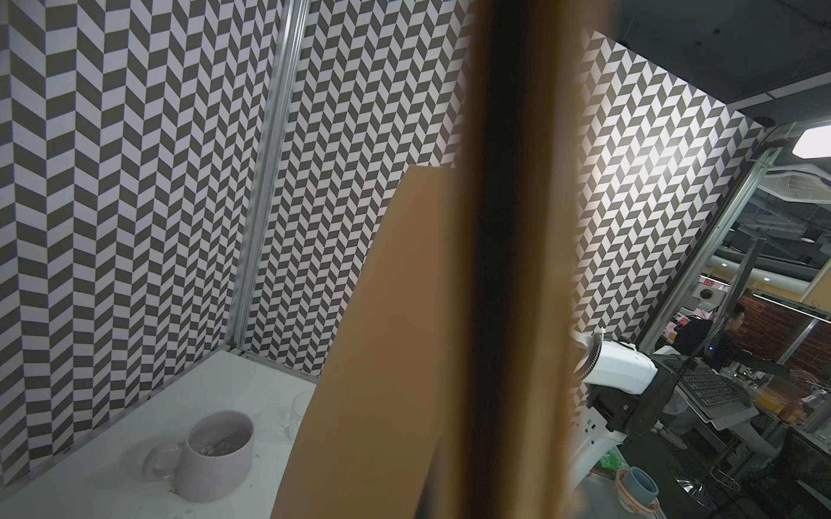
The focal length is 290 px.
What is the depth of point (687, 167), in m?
0.64
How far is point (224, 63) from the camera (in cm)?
47.4
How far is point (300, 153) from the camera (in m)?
0.65
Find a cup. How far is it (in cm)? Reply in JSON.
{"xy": [217, 429], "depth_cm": 49.3}
